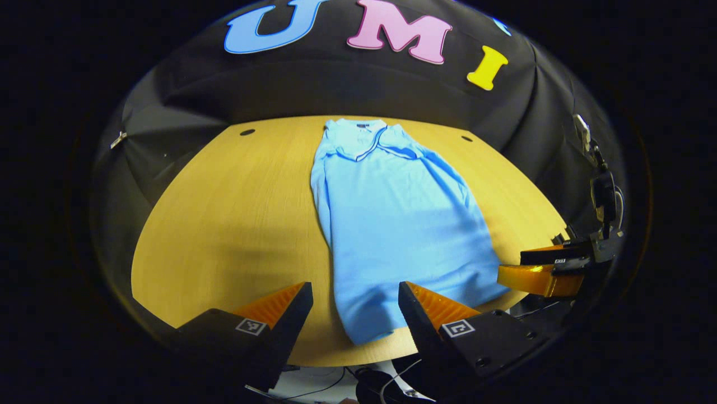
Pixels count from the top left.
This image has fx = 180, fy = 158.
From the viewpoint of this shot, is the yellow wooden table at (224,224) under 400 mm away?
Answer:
Yes
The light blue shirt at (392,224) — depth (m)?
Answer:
Approx. 0.244 m
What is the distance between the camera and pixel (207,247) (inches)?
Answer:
Approx. 7.0 in
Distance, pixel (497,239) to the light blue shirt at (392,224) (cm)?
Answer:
Approx. 20.3 cm
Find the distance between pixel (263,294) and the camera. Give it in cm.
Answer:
Approx. 15.5 cm
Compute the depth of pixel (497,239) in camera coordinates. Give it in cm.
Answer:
Approx. 24.4 cm
